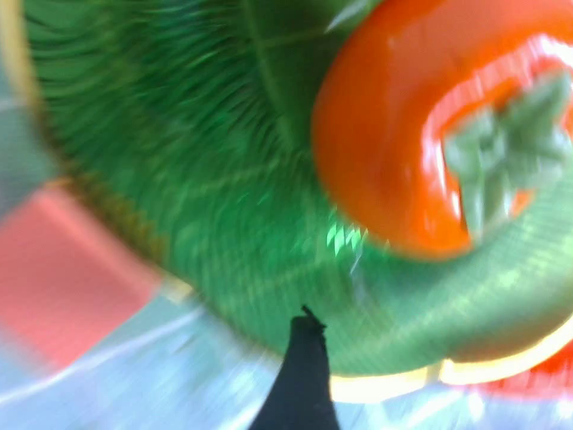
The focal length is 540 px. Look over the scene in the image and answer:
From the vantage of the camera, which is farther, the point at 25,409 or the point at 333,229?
the point at 333,229

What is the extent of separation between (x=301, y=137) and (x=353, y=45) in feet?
0.17

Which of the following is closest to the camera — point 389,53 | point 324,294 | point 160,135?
point 389,53

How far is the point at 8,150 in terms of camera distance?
0.15 m

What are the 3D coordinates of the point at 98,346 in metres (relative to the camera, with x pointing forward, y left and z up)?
(0.171, 0.061, -0.042)

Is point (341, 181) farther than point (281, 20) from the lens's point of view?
No

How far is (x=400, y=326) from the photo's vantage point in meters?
0.21

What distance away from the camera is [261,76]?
7.46 inches

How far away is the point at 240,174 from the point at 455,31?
0.269ft

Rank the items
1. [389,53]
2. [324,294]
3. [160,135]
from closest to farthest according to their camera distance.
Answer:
1. [389,53]
2. [160,135]
3. [324,294]

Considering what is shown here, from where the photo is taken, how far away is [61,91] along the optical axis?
15.6cm

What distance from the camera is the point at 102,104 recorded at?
0.16 m

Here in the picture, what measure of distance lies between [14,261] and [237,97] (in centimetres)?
9.6

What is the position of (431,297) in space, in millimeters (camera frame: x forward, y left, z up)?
(217, -57, -33)

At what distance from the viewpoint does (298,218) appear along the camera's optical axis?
197 mm

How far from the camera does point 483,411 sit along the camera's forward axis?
25.6cm

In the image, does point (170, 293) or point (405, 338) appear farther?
point (405, 338)

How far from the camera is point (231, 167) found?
0.18 m

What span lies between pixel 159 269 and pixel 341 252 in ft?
0.23

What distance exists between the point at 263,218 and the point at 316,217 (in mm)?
21

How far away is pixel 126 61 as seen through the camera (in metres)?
0.17

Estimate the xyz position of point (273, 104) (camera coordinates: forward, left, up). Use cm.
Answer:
(19.2, 0.5, 3.9)

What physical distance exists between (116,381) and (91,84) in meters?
0.10
